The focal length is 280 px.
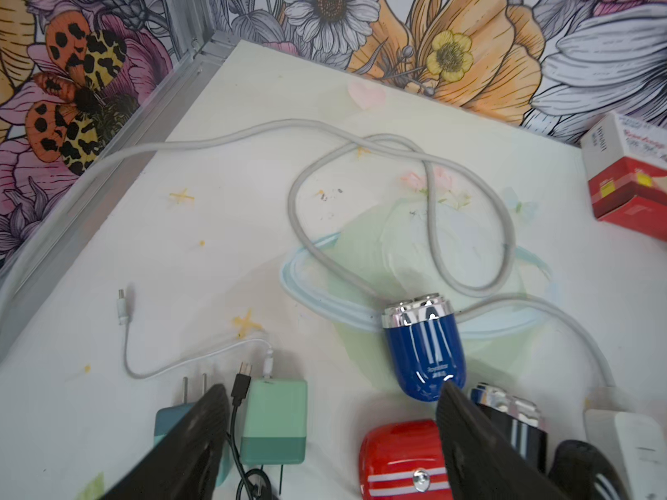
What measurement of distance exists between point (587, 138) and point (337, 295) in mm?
407

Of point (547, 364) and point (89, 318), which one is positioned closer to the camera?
point (89, 318)

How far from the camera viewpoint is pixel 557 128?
15.87 inches

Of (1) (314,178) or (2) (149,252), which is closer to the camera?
(2) (149,252)

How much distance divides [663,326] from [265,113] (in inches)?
18.65

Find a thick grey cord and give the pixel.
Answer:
(435, 209)

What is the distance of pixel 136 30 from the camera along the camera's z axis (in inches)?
12.84

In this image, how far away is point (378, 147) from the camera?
31.8 centimetres

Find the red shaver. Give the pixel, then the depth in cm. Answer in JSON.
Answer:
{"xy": [404, 459], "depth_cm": 18.3}

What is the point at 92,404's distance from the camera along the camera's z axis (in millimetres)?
198

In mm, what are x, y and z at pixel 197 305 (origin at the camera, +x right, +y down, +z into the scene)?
(-112, 42, 234)

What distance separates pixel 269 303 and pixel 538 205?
0.32 meters

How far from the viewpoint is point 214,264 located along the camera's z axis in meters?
0.25

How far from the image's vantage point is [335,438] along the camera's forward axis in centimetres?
20.7

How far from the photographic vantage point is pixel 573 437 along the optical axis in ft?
0.75

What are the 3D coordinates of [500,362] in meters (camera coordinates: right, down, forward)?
(0.146, 0.092, 0.246)

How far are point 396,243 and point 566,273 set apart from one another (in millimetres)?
184

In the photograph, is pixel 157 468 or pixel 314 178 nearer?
pixel 157 468

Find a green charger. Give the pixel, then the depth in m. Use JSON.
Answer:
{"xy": [275, 419], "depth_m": 0.185}

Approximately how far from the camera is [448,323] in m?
0.21
